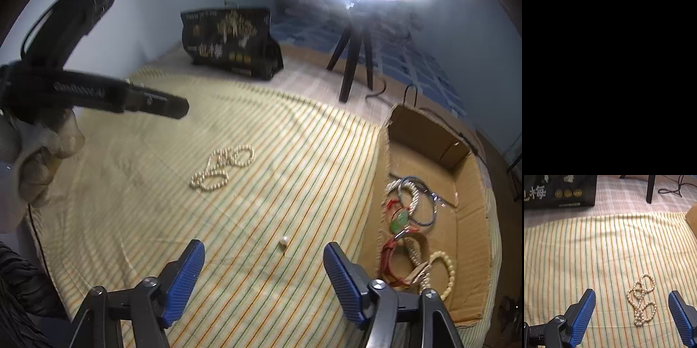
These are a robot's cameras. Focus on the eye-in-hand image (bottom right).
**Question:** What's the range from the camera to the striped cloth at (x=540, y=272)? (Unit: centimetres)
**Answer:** around 21.2 centimetres

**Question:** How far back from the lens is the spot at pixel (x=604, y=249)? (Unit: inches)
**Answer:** around 9.6 inches

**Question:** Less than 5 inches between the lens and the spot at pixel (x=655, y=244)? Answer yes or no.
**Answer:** no

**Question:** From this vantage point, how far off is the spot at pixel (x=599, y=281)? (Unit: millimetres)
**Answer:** around 218 millimetres

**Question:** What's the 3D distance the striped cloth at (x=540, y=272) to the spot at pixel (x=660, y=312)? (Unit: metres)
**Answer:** around 0.208 metres

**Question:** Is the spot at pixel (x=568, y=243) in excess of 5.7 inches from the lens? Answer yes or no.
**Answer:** yes

